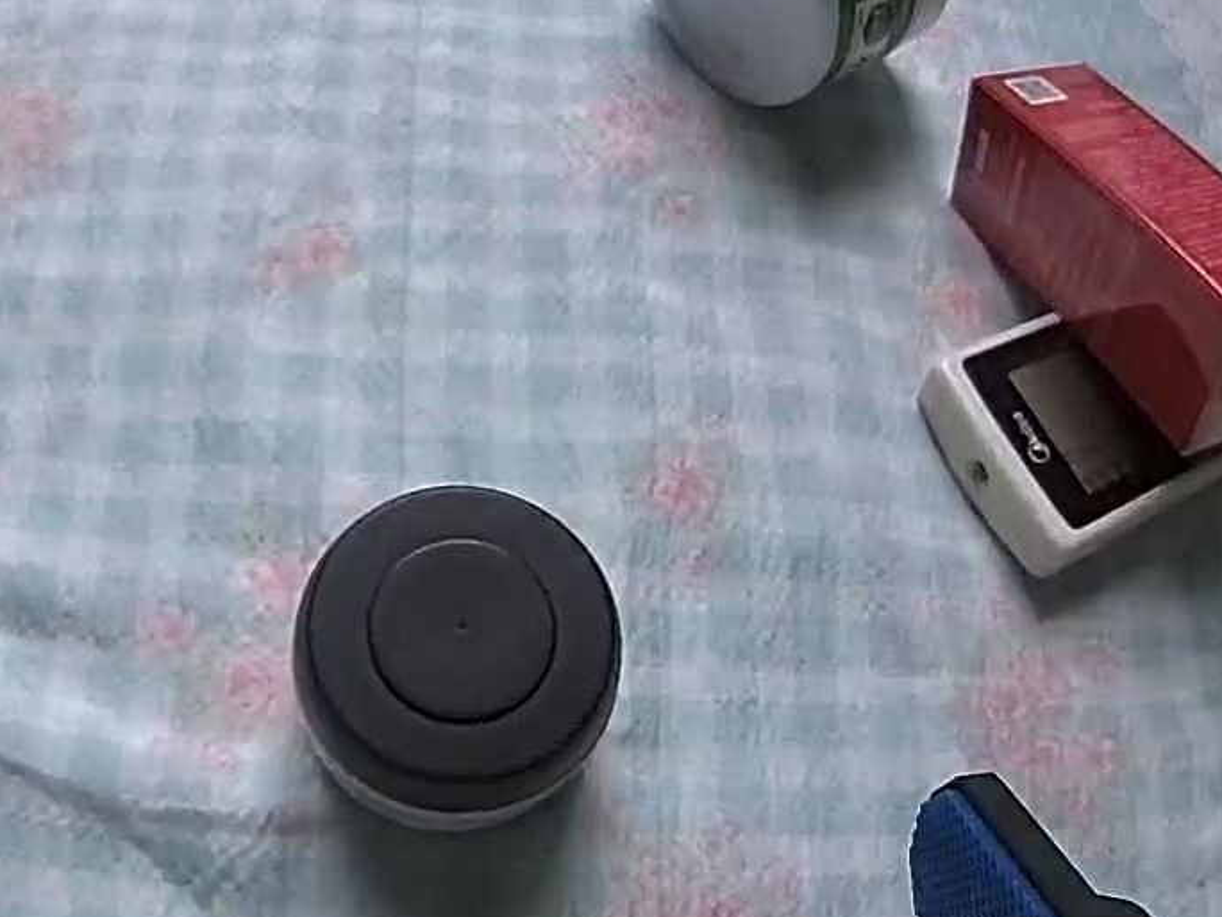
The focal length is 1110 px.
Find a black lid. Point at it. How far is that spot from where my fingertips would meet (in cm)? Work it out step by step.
Where the fingertips would meet: at (454, 751), depth ≈ 13.1 cm
Black lid: at (458, 633), depth ≈ 17.1 cm
Ahead = object depth - fingertip depth = 17.1 - 13.1 = 4.0 cm
Right of the fingertips ≈ 0.1 cm
Down from the fingertips ≈ -0.8 cm
Distance = sqrt(ahead^2 + right^2 + down^2) = sqrt(4.0^2 + 0.1^2 + (-0.8)^2) = 4.1 cm
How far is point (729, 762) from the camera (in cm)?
20.7
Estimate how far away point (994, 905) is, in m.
0.093
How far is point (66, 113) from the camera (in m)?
0.269
